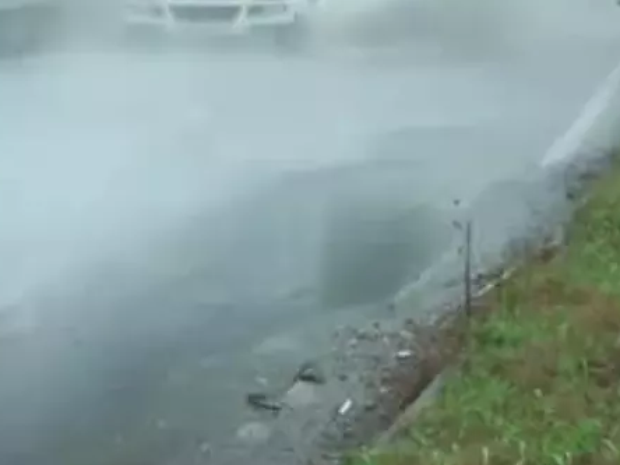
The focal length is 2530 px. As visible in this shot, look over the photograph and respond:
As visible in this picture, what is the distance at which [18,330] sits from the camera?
10846 mm

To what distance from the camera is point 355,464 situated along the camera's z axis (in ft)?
25.5

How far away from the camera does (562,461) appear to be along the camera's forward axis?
757 cm

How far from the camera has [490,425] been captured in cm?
809

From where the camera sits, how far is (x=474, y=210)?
50.5 ft

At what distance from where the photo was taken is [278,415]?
9.28 m

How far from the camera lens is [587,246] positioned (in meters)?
12.2

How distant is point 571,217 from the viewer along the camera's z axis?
1388 cm

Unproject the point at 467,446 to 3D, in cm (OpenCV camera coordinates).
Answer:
(48, 66, 784)

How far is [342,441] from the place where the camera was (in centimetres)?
880

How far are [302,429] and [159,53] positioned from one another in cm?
2095

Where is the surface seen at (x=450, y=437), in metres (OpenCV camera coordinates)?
(0.44, 0.64, 7.98)

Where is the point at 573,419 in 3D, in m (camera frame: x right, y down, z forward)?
(0.85, 0.61, 8.28)
